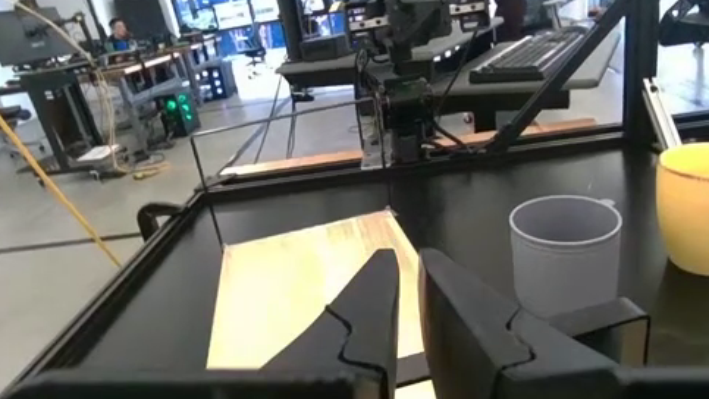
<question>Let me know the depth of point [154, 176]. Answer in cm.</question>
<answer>395.8 centimetres.</answer>
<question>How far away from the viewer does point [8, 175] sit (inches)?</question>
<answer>193.0 inches.</answer>
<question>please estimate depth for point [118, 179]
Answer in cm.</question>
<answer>407.8 centimetres.</answer>
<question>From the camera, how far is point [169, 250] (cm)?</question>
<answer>67.6 centimetres.</answer>
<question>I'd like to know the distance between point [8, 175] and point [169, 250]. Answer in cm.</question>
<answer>536.5 centimetres.</answer>
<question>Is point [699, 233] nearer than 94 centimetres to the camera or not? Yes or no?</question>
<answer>Yes.</answer>
